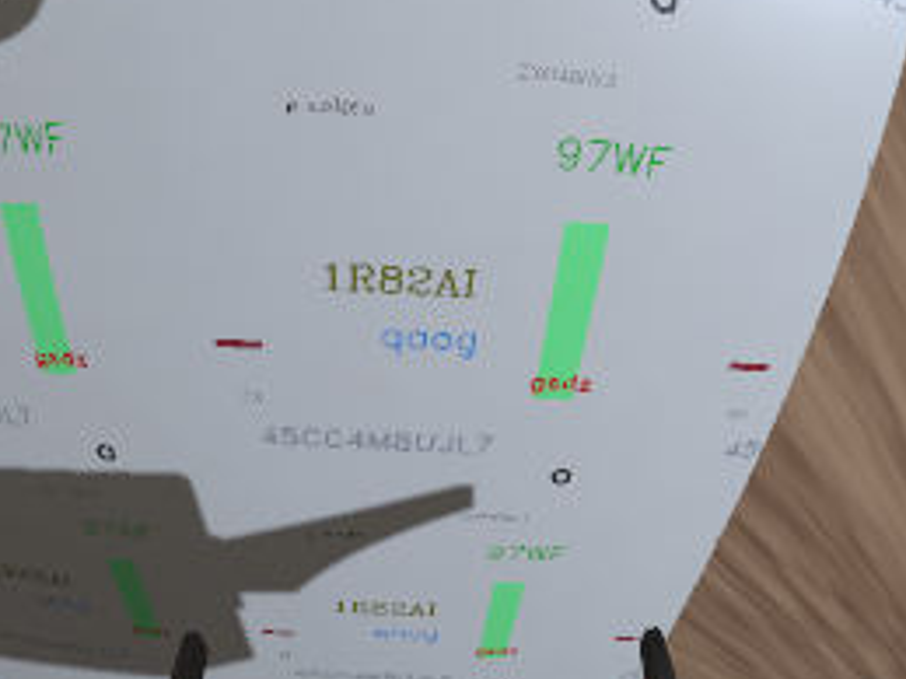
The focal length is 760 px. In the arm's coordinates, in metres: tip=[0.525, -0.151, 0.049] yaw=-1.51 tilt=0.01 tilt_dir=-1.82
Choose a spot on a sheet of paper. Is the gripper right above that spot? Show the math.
Sheet of paper: pixel (306, 141)
Going straight down, the gripper lands at: (420, 460)
Error right in the picture ≈ -0.014 m
Error up in the picture ≈ 0.065 m
Picture right, in the arm's axes = (cos(yaw), sin(yaw)) = (cos(-1.51), sin(-1.51)) = (0.061, -0.998)
Picture up, in the arm's axes = (-sin(yaw), cos(yaw)) = (0.998, 0.061)
Move = error right × picture right + error up × picture up = -0.014 × (0.061, -0.998) + 0.065 × (0.998, 0.061) = (0.064, 0.018) m
Target = tip + move = (0.525, -0.151) + (0.064, 0.018) = (0.589, -0.133) m
Distance to move = √(0.064² + 0.018²) = 0.066 m
Lined up (within 0.02 m)? 0.066 ≥ 0.02, so no
